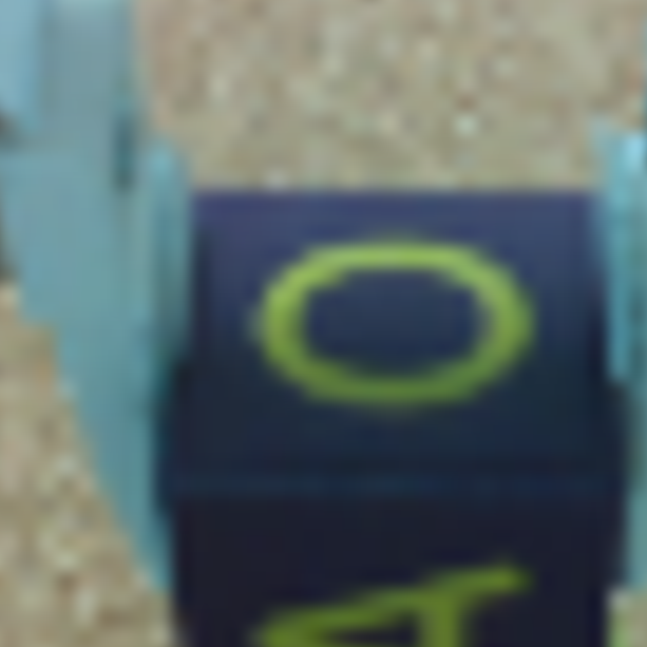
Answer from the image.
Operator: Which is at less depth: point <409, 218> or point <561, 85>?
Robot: point <409, 218>
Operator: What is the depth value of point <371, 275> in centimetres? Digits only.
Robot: 17.7
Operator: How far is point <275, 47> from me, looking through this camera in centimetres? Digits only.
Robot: 32.0
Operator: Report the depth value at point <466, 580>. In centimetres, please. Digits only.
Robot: 17.2
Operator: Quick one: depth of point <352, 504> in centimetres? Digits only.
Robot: 16.5
